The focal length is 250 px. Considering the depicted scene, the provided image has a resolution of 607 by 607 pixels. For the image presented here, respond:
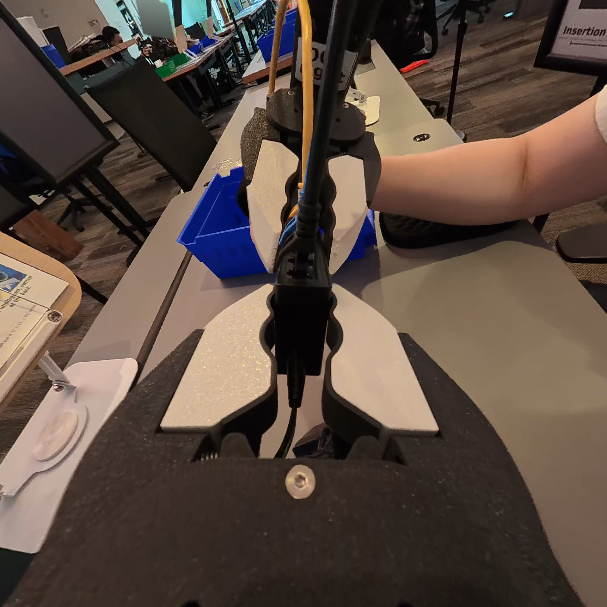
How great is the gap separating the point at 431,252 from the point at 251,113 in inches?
49.02

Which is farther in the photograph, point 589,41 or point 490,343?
point 589,41

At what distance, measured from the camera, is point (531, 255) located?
12.56 inches

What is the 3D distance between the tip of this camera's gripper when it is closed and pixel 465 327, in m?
0.24

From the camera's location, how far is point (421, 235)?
36.5 centimetres

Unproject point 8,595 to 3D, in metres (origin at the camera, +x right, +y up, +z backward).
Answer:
(-0.299, -0.296, -0.258)

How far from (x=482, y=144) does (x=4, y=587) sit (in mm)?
715

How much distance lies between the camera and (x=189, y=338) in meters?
0.09

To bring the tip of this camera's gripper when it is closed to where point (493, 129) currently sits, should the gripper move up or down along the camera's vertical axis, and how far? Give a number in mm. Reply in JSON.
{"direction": "up", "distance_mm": 1171}

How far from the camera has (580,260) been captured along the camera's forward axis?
413 mm

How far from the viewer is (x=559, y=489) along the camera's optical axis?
195 millimetres

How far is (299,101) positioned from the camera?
18.4 centimetres

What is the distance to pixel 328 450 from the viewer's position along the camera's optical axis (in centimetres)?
24.9

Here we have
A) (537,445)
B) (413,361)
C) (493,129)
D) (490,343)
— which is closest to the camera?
(413,361)

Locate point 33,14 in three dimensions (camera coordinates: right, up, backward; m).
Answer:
(-4.858, 5.205, -4.590)

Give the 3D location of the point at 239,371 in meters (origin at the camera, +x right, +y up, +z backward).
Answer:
(-0.019, -0.021, -0.077)

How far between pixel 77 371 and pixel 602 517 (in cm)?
63.9

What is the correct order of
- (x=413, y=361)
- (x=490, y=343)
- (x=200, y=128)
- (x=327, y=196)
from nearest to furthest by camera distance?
(x=413, y=361)
(x=327, y=196)
(x=490, y=343)
(x=200, y=128)

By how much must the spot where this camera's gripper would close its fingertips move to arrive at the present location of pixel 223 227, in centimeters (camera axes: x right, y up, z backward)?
(-15.9, 14.5, -36.5)

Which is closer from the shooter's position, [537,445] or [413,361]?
[413,361]

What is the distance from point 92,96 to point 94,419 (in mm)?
1088

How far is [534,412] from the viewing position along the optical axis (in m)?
0.23

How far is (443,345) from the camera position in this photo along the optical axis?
0.934ft

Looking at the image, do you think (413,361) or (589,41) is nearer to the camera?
(413,361)

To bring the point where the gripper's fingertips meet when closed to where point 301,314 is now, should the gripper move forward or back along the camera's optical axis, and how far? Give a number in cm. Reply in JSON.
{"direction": "back", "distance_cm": 3.7}

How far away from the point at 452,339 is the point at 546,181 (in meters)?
0.21

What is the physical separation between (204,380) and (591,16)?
87.9 cm
